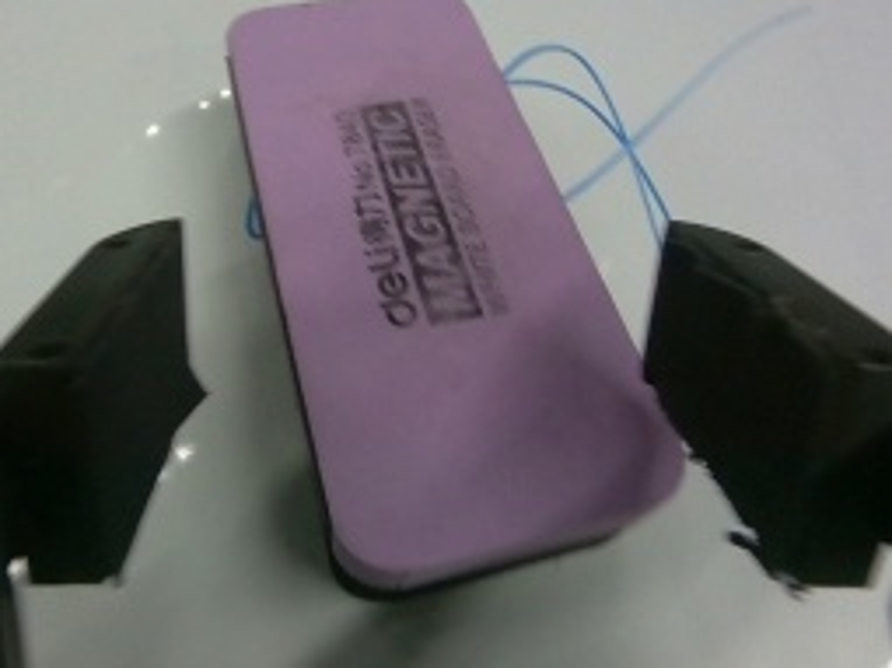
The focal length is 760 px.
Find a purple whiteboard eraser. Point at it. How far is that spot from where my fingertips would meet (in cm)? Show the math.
Where the fingertips would meet: at (414, 299), depth ≈ 11.4 cm
Purple whiteboard eraser: at (491, 435), depth ≈ 10.5 cm
Forward = object depth - fingertip depth = 10.5 - 11.4 = -0.9 cm
Right of the fingertips ≈ 1.0 cm
Down from the fingertips ≈ 1.8 cm
Total distance = sqrt(forward^2 + right^2 + down^2) = sqrt((-0.9)^2 + 1.0^2 + 1.8^2) = 2.2 cm
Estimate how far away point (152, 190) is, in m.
0.16
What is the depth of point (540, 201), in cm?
13.0
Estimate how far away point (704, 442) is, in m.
0.09
